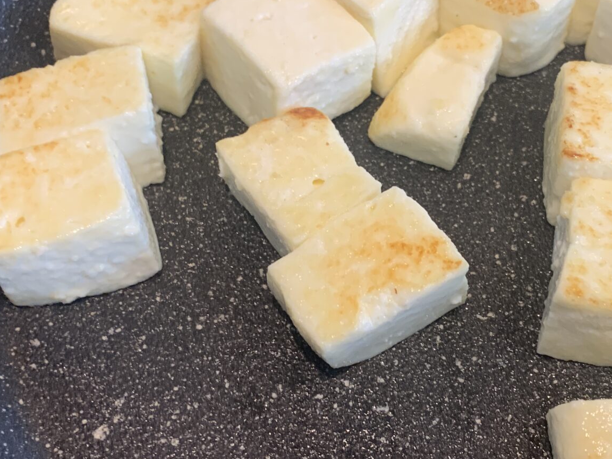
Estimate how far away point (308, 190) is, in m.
0.225
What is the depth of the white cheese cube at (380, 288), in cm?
21.6
